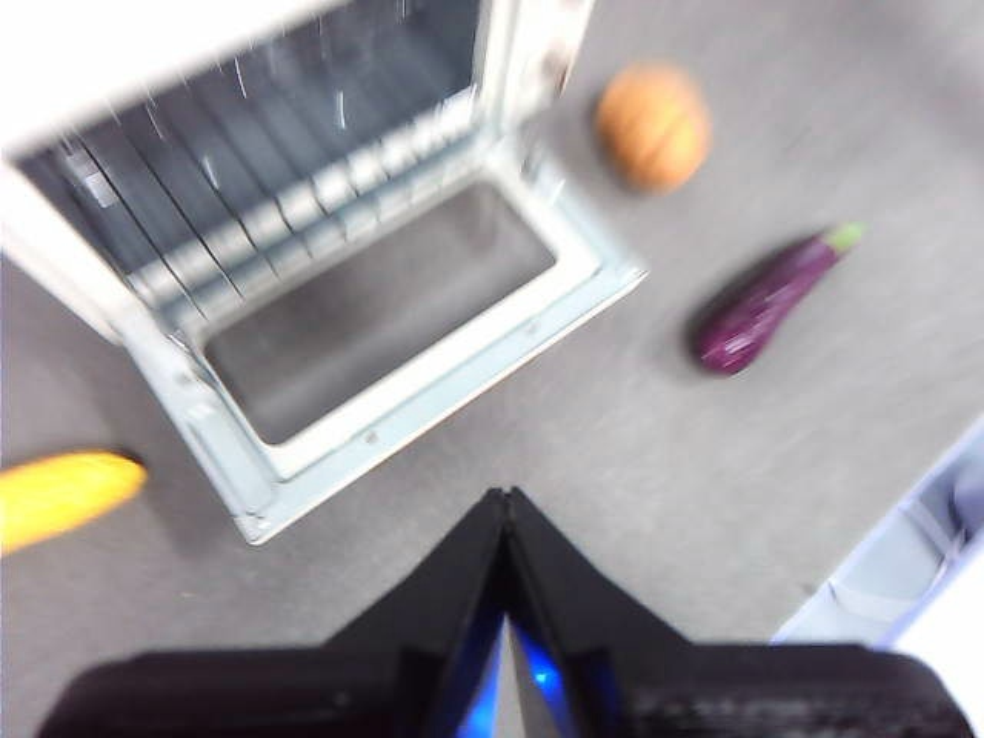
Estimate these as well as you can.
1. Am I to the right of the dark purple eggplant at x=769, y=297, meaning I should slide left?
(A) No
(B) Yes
A
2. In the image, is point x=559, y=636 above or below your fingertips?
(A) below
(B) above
A
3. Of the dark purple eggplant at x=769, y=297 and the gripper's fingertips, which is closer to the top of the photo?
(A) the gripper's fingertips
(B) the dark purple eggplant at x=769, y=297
B
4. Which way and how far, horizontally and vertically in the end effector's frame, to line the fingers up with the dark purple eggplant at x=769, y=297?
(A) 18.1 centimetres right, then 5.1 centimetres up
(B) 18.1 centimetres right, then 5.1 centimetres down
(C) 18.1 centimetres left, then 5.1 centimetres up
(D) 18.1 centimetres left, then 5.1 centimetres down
B
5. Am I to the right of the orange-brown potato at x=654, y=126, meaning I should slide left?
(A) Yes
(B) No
B
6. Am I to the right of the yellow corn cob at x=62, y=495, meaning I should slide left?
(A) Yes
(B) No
A
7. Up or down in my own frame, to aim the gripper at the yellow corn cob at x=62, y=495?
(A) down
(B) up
A
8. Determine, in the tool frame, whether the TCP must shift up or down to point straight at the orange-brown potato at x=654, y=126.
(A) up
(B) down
A
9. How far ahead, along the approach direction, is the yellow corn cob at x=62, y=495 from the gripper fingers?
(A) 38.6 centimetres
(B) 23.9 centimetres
B
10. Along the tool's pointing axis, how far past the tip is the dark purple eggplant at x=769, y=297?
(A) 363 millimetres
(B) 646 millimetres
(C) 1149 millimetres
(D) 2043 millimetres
A
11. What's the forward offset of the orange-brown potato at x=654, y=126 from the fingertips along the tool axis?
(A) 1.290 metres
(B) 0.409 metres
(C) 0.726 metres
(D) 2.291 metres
B
